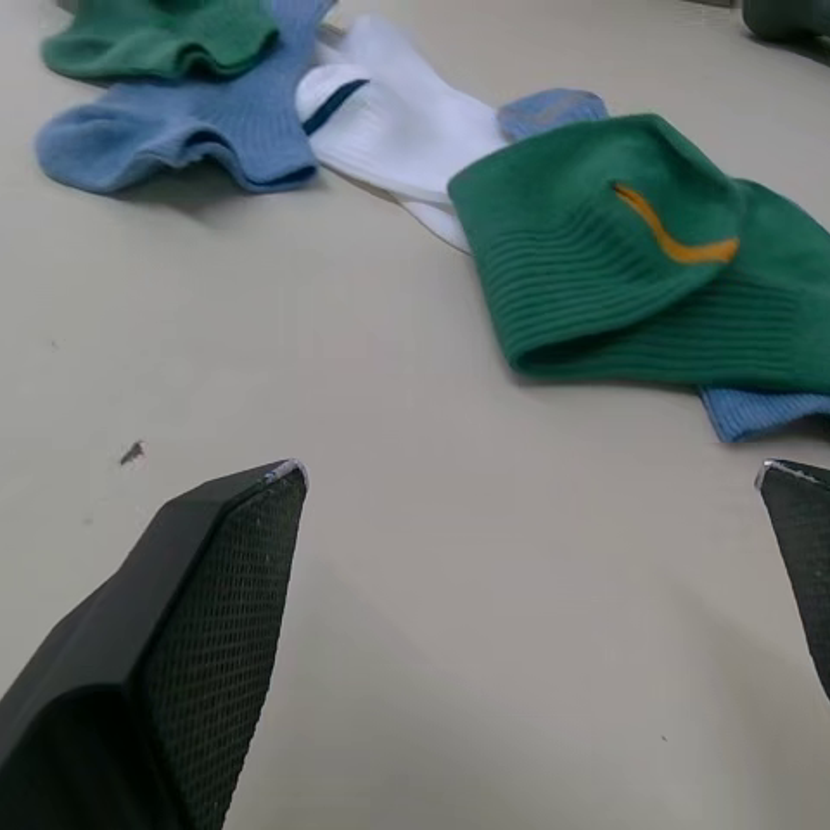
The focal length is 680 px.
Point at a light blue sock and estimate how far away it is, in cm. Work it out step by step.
Pixel: (536, 113)
Edge pixels: (500, 123), (599, 98)
Span in the image = sqrt((599 - 500)^2 + (123 - 98)^2) = 102 px
Physical span ≈ 4.2 cm
Depth = focal length * physical span / span in the image = 680 * 4.2 / 102 = 28.0 cm
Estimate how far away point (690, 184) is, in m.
0.217
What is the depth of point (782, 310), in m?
0.197
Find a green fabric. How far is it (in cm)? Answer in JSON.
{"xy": [590, 303], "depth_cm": 18.9}
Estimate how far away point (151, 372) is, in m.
0.164
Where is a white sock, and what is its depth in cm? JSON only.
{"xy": [402, 137], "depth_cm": 25.6}
